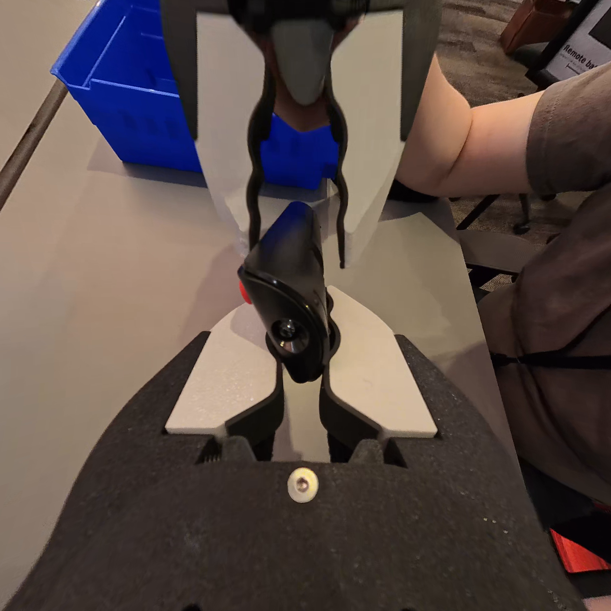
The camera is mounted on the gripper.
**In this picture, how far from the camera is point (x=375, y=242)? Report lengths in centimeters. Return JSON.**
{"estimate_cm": 35.4}

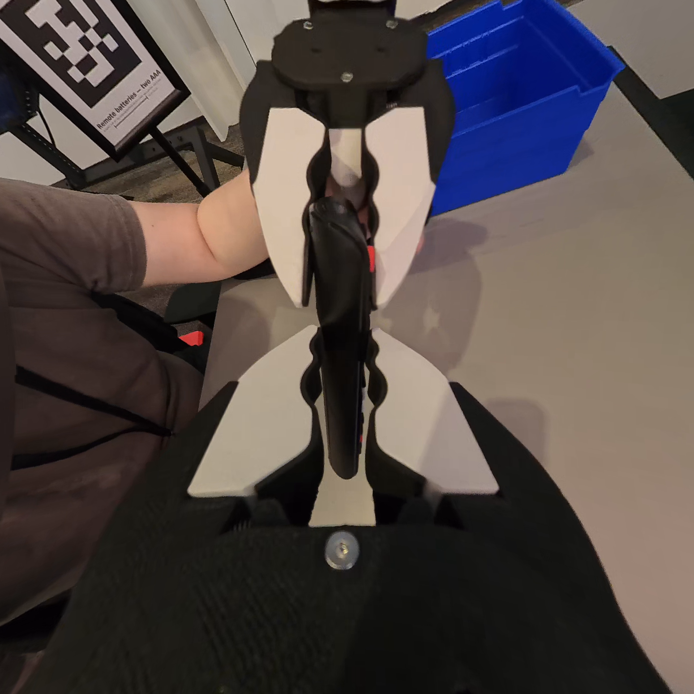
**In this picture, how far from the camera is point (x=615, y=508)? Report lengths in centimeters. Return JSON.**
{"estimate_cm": 21.7}

